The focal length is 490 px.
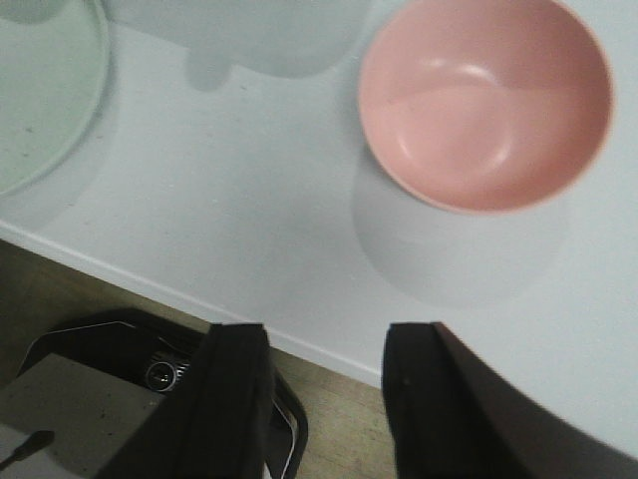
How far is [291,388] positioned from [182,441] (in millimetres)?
1039

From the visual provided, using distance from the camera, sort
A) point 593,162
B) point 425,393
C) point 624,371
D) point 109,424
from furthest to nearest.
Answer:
point 109,424 → point 624,371 → point 593,162 → point 425,393

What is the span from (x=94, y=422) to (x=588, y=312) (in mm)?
655

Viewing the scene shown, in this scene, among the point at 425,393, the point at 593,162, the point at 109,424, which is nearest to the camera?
the point at 425,393

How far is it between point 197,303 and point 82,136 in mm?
130

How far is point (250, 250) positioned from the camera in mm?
306

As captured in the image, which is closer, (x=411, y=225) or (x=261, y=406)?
(x=261, y=406)

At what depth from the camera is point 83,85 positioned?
1.028ft

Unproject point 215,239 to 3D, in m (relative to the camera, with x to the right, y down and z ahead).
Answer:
(-0.063, 0.008, 0.307)

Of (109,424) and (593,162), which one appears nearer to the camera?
(593,162)

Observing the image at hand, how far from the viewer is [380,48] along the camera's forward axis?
0.27 meters

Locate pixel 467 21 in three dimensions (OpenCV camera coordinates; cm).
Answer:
(8.4, -11.4, 27.5)

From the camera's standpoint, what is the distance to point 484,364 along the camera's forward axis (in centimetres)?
9.5

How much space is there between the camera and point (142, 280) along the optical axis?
0.30 m

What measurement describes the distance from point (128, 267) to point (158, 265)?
1.8cm

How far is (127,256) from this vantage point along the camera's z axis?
12.00 inches

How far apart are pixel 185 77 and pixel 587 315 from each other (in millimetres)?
293

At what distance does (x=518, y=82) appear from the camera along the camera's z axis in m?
0.29

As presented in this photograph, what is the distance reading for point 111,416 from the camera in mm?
721

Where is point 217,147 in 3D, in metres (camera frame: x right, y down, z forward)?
(-0.063, -0.052, 0.316)

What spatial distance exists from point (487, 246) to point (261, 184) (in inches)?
5.80

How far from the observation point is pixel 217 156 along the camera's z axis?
1.034 feet

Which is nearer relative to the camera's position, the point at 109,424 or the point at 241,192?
the point at 241,192
